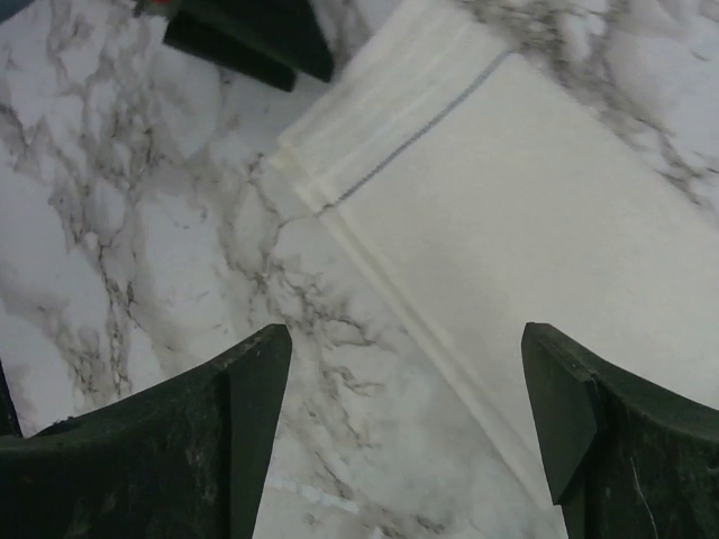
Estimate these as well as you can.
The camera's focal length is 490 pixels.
lateral gap from the fingertips to the towel at <503, 218> = 5.1 centimetres right.
the towel at <503, 218> axial distance ahead of gripper = 12.0 centimetres.
